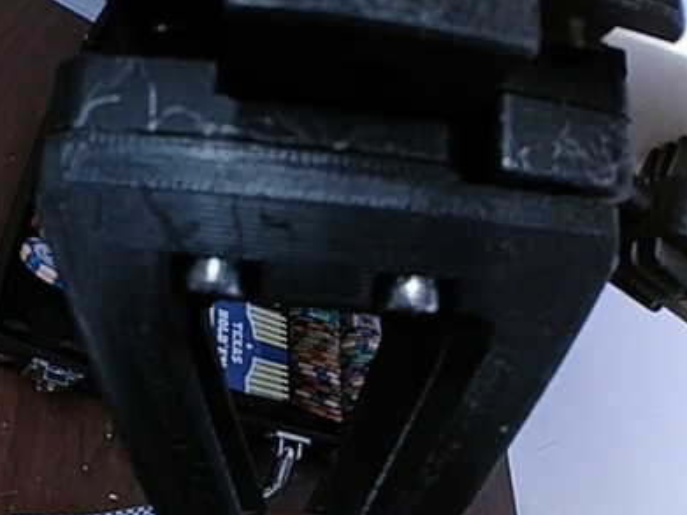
If you stretched a string from pixel (53, 373) straight to pixel (629, 322), how long would it be?
1. 289 mm 2. 531 mm 3. 157 mm
=> 2. 531 mm
distance from camera to pixel (629, 322)?
1. 567 mm 2. 1052 mm 3. 1951 mm
=> 1. 567 mm
Of pixel (23, 83) and pixel (53, 373), which is a longer way from the camera?
1. pixel (53, 373) 2. pixel (23, 83)
=> 2. pixel (23, 83)
